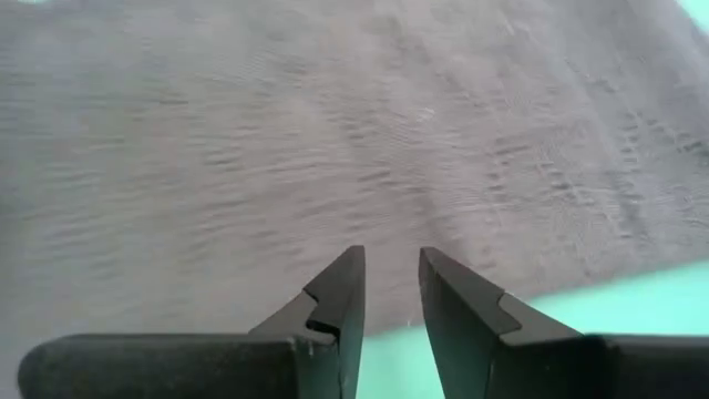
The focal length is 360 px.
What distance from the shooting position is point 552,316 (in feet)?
0.551

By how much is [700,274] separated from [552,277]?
0.073 m

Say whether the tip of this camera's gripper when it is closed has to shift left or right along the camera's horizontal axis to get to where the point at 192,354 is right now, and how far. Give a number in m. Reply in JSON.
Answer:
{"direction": "left", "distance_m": 0.026}

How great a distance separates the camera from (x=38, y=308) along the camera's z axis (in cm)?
17.2

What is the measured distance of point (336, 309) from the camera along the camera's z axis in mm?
66

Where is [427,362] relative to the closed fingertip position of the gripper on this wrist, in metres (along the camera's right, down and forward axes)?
(0.022, 0.054, 0.050)

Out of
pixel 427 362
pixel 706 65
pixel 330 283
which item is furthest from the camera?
pixel 706 65

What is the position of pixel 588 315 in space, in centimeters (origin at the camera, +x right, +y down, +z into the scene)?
(11.1, 5.4, 16.7)

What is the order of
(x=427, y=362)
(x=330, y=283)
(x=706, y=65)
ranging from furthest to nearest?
1. (x=706, y=65)
2. (x=427, y=362)
3. (x=330, y=283)

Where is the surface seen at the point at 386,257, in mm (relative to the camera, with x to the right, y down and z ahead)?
(15, 29, 180)

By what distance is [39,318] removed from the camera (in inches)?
6.70

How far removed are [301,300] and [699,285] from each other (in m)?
0.206

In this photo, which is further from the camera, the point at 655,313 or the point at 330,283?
the point at 655,313

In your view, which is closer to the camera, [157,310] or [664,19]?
[157,310]

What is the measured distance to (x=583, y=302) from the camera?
0.170 meters

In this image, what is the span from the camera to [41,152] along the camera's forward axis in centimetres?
20.6

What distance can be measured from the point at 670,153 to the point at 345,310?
23.1 centimetres

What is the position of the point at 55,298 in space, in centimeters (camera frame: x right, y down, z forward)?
(-14.7, 4.8, 17.3)

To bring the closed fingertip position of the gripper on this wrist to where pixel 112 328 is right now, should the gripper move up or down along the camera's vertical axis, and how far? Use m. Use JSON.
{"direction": "down", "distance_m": 0.042}

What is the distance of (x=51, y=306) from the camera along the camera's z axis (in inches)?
6.78

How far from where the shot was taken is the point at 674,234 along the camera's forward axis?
182mm

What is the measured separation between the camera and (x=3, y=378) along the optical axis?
160mm

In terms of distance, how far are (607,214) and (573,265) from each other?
3.7 centimetres

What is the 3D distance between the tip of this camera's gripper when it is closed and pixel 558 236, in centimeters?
12.0

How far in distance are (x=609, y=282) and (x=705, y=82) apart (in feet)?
0.500

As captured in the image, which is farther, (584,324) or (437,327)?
(584,324)

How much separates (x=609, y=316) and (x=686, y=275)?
0.047 meters
